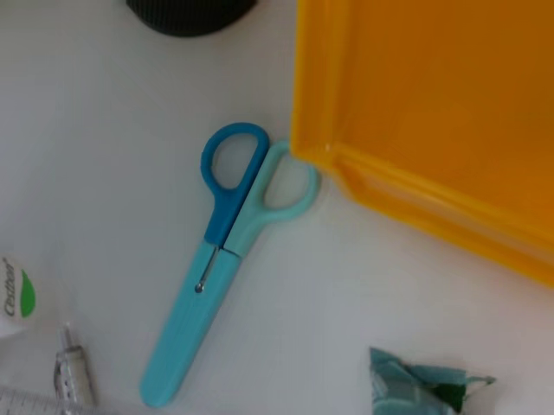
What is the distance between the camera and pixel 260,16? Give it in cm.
24.5 centimeters
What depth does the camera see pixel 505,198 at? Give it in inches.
7.7 inches
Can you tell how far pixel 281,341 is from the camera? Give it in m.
0.208 meters
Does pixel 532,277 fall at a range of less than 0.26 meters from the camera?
yes
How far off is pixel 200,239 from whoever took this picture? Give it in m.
0.226 meters
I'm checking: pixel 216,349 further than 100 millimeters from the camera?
yes
